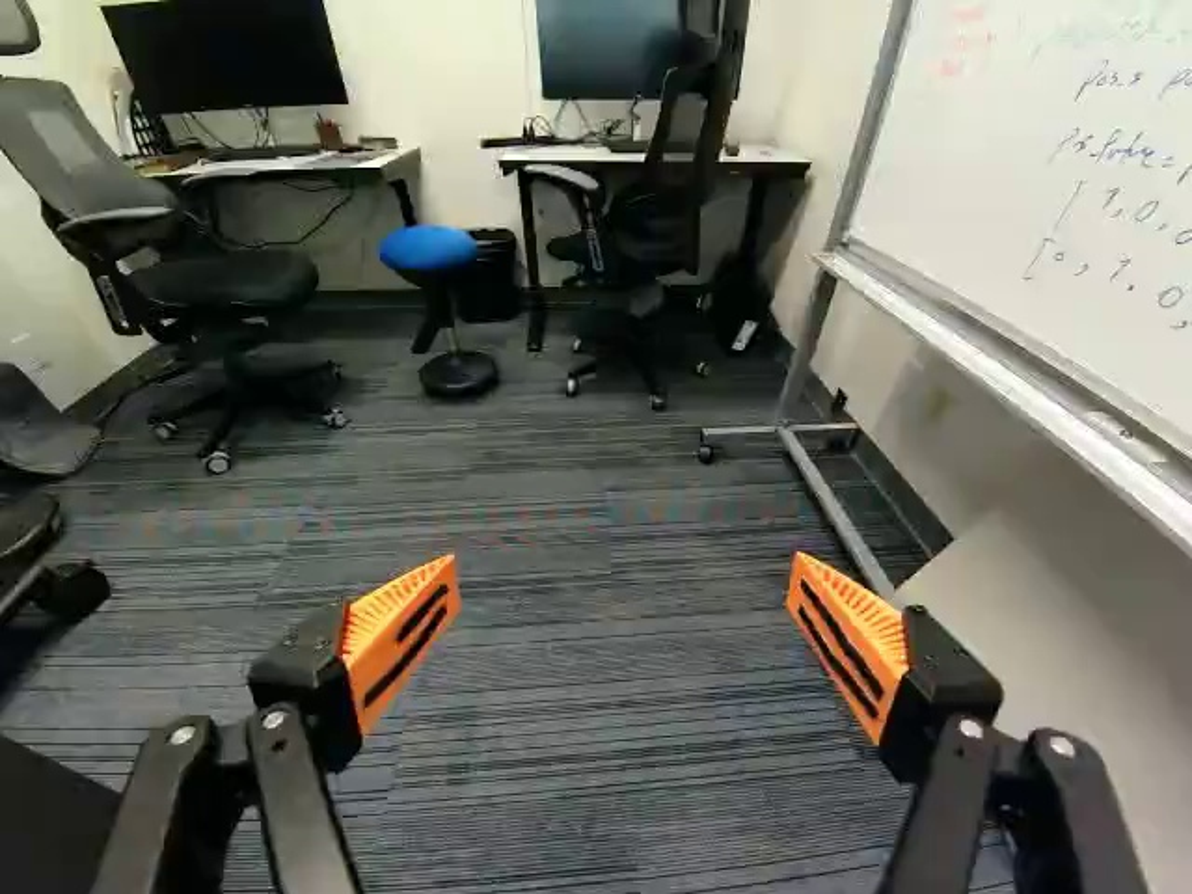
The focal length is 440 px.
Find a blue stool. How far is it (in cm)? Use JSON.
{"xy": [433, 256], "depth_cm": 144.5}
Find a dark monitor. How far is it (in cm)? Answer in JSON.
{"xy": [213, 54], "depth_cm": 162.2}
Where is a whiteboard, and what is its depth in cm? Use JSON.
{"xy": [1029, 177], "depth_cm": 63.6}
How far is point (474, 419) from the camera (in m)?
1.72
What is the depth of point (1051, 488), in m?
0.78
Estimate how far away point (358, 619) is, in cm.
13.7
